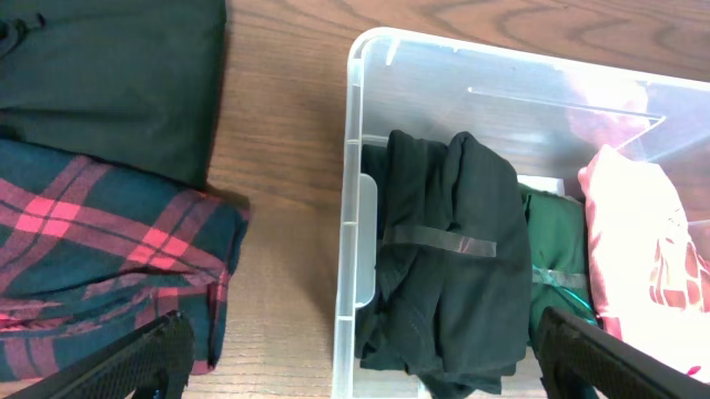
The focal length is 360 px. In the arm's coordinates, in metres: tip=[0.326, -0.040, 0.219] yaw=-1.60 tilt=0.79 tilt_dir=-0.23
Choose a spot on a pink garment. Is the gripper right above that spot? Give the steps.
Pink garment: pixel (649, 270)
Spot straight below the gripper: (303, 318)
Offset right in the image ≈ 0.281 m
Offset up in the image ≈ 0.039 m
Image right, in the arm's axes = (cos(yaw), sin(yaw)) = (cos(-1.60), sin(-1.60)) = (-0.029, -1.000)
Image up, in the arm's axes = (-sin(yaw), cos(yaw)) = (1.000, -0.029)
Move = offset right · image right + offset up · image up = 0.281 · (-0.029, -1.000) + 0.039 · (1.000, -0.029) = (0.031, -0.282) m
Goal = tip + move = (0.326, -0.040) + (0.031, -0.282) = (0.357, -0.322) m
Length of the move = √(0.031² + (-0.282)²) = 0.284 m
Lined up (within 0.02 m)? 0.284 ≥ 0.02, so no
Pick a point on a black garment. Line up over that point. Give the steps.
Black garment: pixel (442, 321)
Spot straight below the gripper: (303, 318)
Offset right in the image ≈ 0.083 m
Offset up in the image ≈ -0.001 m
Image right, in the arm's axes = (cos(yaw), sin(yaw)) = (cos(-1.60), sin(-1.60)) = (-0.029, -1.000)
Image up, in the arm's axes = (-sin(yaw), cos(yaw)) = (1.000, -0.029)
Move = offset right · image right + offset up · image up = 0.083 · (-0.029, -1.000) + (-0.001) · (1.000, -0.029) = (-0.003, -0.083) m
Goal = tip + move = (0.326, -0.040) + (-0.003, -0.083) = (0.323, -0.123) m
Length of the move = √((-0.003)² + (-0.083)²) = 0.083 m
Lined up before moving (within 0.02 m)? 0.083 ≥ 0.02, so no
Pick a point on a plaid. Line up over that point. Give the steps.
Plaid: pixel (119, 242)
Spot straight below the gripper: (303, 318)
Offset right in the image ≈ -0.136 m
Offset up in the image ≈ 0.050 m
Image right, in the arm's axes = (cos(yaw), sin(yaw)) = (cos(-1.60), sin(-1.60)) = (-0.029, -1.000)
Image up, in the arm's axes = (-sin(yaw), cos(yaw)) = (1.000, -0.029)
Move = offset right · image right + offset up · image up = -0.136 · (-0.029, -1.000) + 0.050 · (1.000, -0.029) = (0.054, 0.135) m
Goal = tip + move = (0.326, -0.040) + (0.054, 0.135) = (0.380, 0.095) m
Length of the move = √(0.054² + 0.135²) = 0.145 m
Lined up before moving (within 0.02 m)? 0.145 ≥ 0.02, so no
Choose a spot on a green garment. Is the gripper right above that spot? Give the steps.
Green garment: pixel (553, 212)
Spot straight below the gripper: (303, 318)
Offset right in the image ≈ 0.203 m
Offset up in the image ≈ 0.088 m
Image right, in the arm's axes = (cos(yaw), sin(yaw)) = (cos(-1.60), sin(-1.60)) = (-0.029, -1.000)
Image up, in the arm's axes = (-sin(yaw), cos(yaw)) = (1.000, -0.029)
Move = offset right · image right + offset up · image up = 0.203 · (-0.029, -1.000) + 0.088 · (1.000, -0.029) = (0.082, -0.206) m
Goal = tip + move = (0.326, -0.040) + (0.082, -0.206) = (0.408, -0.246) m
Length of the move = √(0.082² + (-0.206)²) = 0.222 m
Lined up (within 0.02 m)? 0.222 ≥ 0.02, so no
